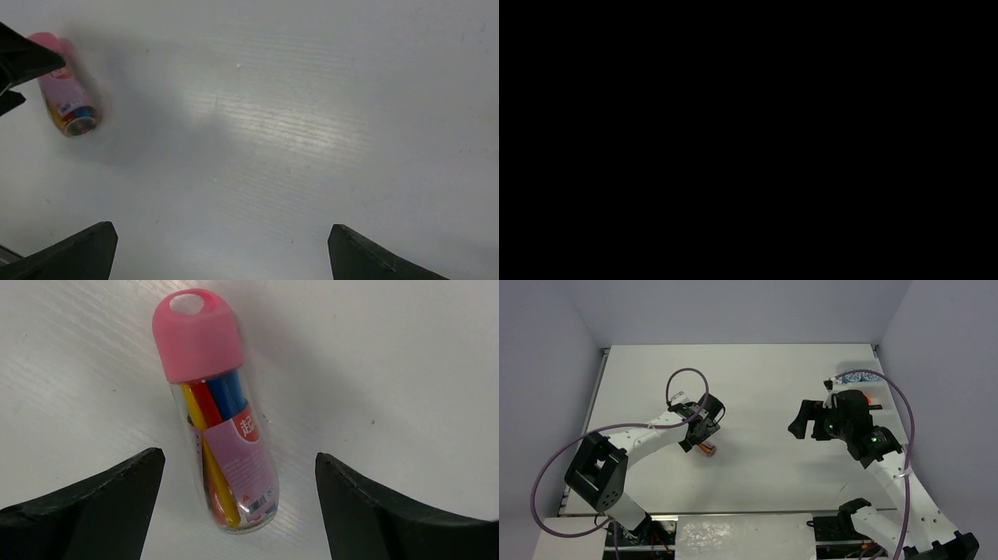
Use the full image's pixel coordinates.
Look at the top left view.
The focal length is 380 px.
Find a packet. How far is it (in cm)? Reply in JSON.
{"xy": [65, 99], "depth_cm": 39.0}
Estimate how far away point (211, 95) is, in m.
0.363
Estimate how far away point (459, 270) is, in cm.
27.9
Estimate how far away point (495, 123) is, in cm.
26.7
